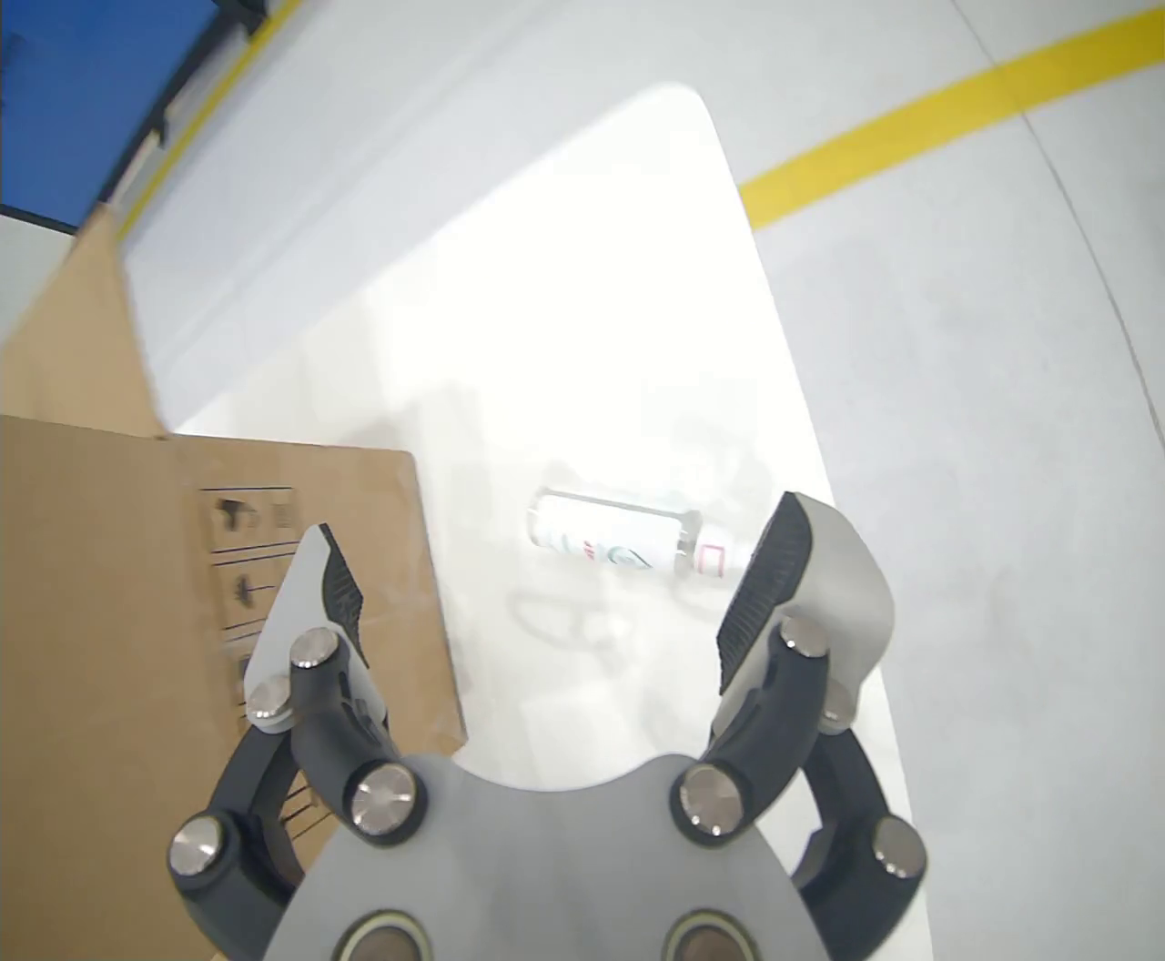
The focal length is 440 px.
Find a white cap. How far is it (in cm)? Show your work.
Pixel: (722, 559)
Endpoints: (716, 577), (727, 531)
Size in pixels = √((727 − 716)² + (577 − 531)²) = 47 px
Physical size ≈ 2.4 cm
Distance = focal length × physical size ÷ size in pixels = 440 × 2.4 ÷ 47 = 22.5 cm
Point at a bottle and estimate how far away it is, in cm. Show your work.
Pixel: (604, 531)
Endpoints: (633, 567), (642, 506)
Size in pixels = √((642 − 633)² + (567 − 506)²) = 62 px
Physical size ≈ 3.2 cm
Distance = focal length × physical size ÷ size in pixels = 440 × 3.2 ÷ 62 = 22.7 cm
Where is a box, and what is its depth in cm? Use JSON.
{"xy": [147, 549], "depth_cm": 18.5}
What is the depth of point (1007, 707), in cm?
60.9
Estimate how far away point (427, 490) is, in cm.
33.8
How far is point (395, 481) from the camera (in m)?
0.318
